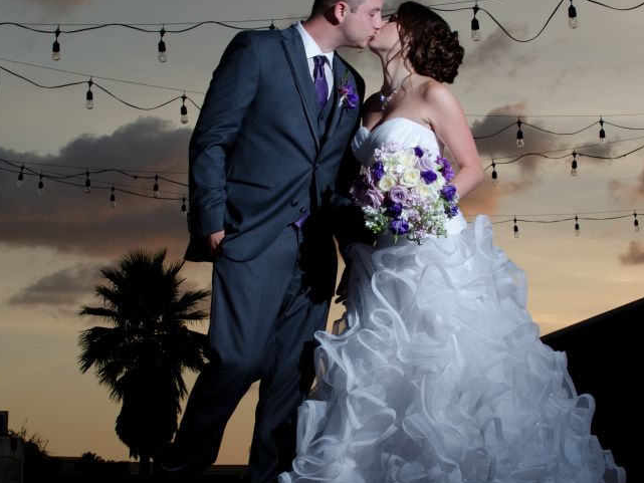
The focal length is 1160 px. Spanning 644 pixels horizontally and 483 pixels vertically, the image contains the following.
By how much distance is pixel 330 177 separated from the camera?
18.3 feet

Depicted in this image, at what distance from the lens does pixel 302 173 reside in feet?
17.6

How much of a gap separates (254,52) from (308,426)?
5.65 feet

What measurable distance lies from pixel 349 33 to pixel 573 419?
207 cm

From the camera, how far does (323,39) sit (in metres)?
5.54

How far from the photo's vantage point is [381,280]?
17.9 ft

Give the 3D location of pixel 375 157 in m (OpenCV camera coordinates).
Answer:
(0.25, -0.40, 5.55)

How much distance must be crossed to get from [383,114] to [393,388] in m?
1.49

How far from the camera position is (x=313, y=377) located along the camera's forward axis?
5521mm

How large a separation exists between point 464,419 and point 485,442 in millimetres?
132

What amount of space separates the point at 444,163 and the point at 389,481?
1551 mm

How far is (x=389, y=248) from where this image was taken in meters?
5.55

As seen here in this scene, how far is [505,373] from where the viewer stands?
523 centimetres

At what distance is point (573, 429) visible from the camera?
530cm

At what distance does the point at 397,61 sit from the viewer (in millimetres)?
5947

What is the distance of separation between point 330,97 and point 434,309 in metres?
1.15

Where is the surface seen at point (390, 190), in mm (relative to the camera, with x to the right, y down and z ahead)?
(312, -234, 5322)

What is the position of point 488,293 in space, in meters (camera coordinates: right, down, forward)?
(0.78, 0.24, 5.47)
